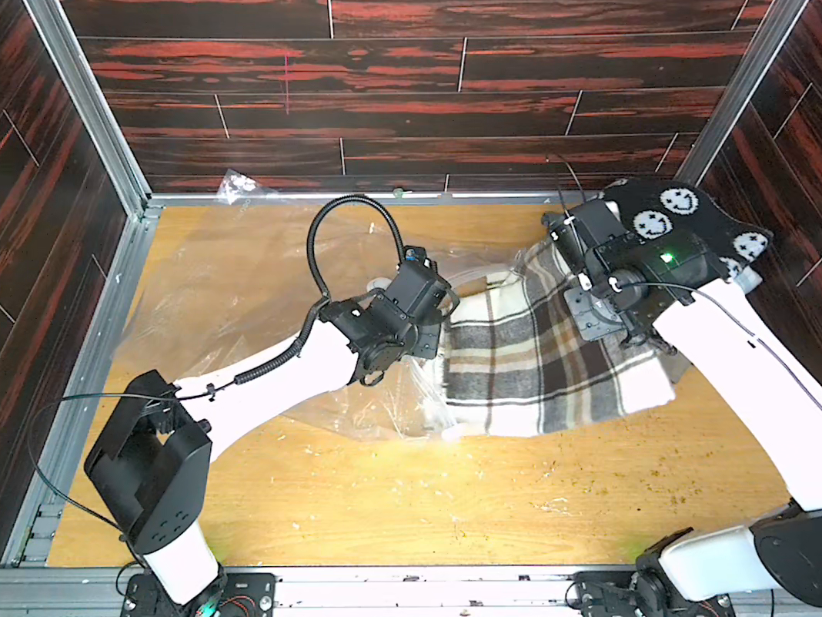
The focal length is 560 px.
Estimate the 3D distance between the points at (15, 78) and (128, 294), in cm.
42.0
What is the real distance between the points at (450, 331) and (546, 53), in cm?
50.9
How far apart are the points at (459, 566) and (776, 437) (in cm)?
49.6
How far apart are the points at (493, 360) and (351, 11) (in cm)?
61.4
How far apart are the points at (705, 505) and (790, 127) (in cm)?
61.6
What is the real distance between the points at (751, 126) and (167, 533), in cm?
110.9
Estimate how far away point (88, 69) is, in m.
1.007
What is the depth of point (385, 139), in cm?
114.0
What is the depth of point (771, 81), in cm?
98.0
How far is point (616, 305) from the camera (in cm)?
52.0
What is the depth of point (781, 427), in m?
0.437
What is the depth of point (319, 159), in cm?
117.5
